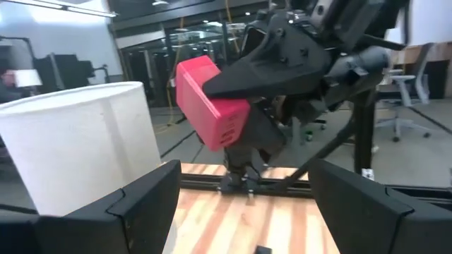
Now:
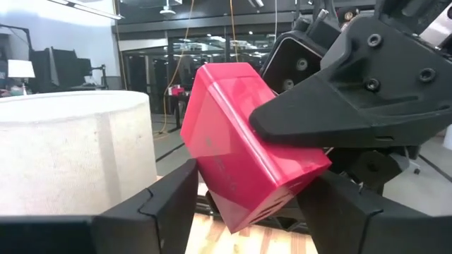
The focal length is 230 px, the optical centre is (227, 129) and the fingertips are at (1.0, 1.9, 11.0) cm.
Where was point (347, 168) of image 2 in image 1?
[291, 113]
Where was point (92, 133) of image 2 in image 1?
[98, 115]
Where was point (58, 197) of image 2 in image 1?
[78, 174]
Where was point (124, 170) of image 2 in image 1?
[129, 143]
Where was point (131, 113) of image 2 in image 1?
[128, 97]
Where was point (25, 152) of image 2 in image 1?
[45, 135]
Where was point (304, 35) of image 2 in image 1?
[263, 23]
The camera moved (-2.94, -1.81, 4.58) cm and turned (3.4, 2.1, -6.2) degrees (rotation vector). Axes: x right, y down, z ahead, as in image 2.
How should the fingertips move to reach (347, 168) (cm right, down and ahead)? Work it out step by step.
Match in image 1: (291, 113)
Lens distortion: small
Corrected for the turn = (291, 113) rotated by (-3.4, -2.1, 6.2) degrees = (283, 133)
Parallax in x = 283 - 347 = -64 px
Pixels from centre = 283 - 227 = 56 px
Depth = (focal length * move right - pixels from centre * move ahead) / parallax = (230 * (-2.94) - 56 * 4.58) / (-64) = (-676.2 - 256.48) / (-64) = -932.68 / (-64) = 14.6 cm
Right of the camera = (x - centre x) * depth / focal length = (347 - 227) * 14.6 / 230 = 7.6 cm
Down from the camera = (y - centre y) * depth / focal length = (168 - 129) * 14.6 / 230 = 2.5 cm
From the fingertips = (right, down, depth) - fingertips = (7.6, 2.5, 14.6) - (1.0, 1.9, 11.0) = (6.6, 0.6, 3.6) cm
Between the fingers? no
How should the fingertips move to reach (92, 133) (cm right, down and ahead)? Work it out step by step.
Match in image 1: (98, 115)
Lens distortion: small
Corrected for the turn = (98, 115) rotated by (-3.4, -2.1, 6.2) degrees = (89, 114)
Parallax in y = 114 - 133 = -19 px
Pixels from centre = 114 - 129 = -15 px
Depth = (focal length * move down - pixels from centre * move ahead) / parallax = (230 * (-1.81) - (-15) * 4.58) / (-19) = (-416.3 - (-68.7)) / (-19) = -347.6 / (-19) = 18.3 cm
Right of the camera ≈ -10.9 cm
Down from the camera ≈ 0.4 cm
From the fingertips = (right, down, depth) - fingertips = (-10.9, 0.4, 18.3) - (1.0, 1.9, 11.0) = (-11.9, -1.5, 7.3) cm
Between the fingers? no
